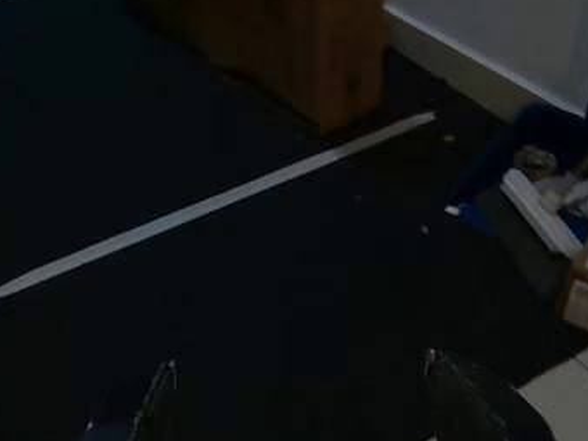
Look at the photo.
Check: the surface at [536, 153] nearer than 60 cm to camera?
no
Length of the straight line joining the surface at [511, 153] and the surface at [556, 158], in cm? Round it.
About 8 cm, straight-line.
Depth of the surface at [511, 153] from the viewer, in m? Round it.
Depth: 1.35 m.
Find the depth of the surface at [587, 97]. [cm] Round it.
Estimated at 130 cm.
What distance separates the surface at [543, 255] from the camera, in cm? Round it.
Somewhere near 114 cm.
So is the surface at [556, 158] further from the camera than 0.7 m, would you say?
yes
